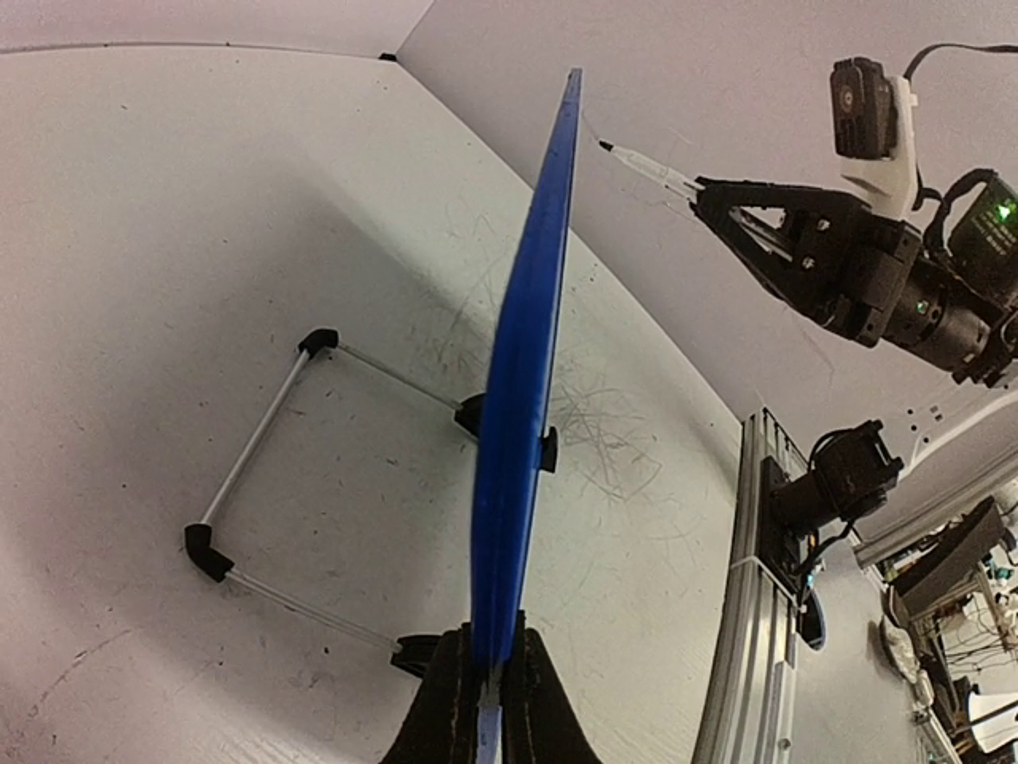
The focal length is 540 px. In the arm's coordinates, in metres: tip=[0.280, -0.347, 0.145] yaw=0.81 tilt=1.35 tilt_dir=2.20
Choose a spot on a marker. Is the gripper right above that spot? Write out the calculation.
Marker: pixel (670, 179)
Going straight down, the gripper lands at: (276, 721)
Gap right in the picture ≈ 0.066 m
Gap up in the picture ≈ 0.215 m
Picture right, in the arm's axes = (cos(yaw), sin(yaw)) = (cos(0.81), sin(0.81)) = (0.689, 0.724)
Picture up, in the arm's axes = (-sin(yaw), cos(yaw)) = (-0.724, 0.689)
Move = gap right × picture right + gap up × picture up = 0.066 × (0.689, 0.724) + 0.215 × (-0.724, 0.689) = (-0.110, 0.196) m
Target = tip + move = (0.280, -0.347) + (-0.110, 0.196) = (0.170, -0.151) m
Length of the move = √((-0.110)² + 0.196²) = 0.225 m
Lined up (within 0.02 m)? 0.225 ≥ 0.02, so no
